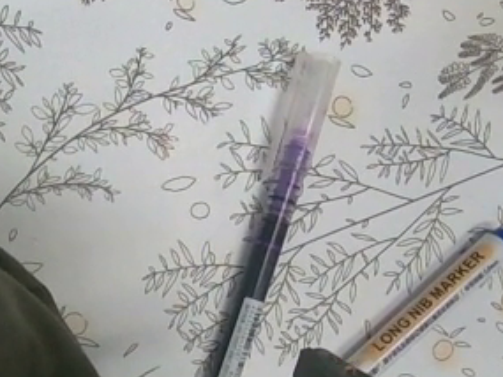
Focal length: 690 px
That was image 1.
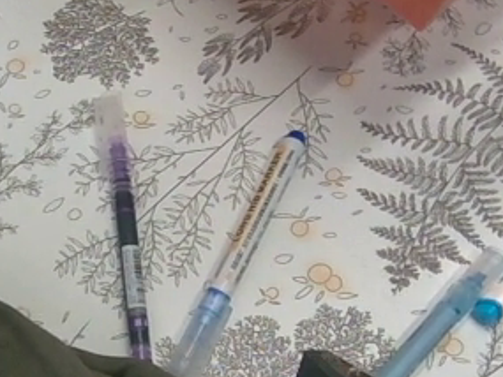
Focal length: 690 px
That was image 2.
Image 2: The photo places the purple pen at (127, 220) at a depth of 31.8 cm.
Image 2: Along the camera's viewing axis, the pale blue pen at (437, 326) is 31.6 cm out.
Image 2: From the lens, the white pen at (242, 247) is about 31.8 cm away.
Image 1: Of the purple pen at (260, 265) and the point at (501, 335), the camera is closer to the purple pen at (260, 265).
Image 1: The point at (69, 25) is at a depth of 21.5 cm.
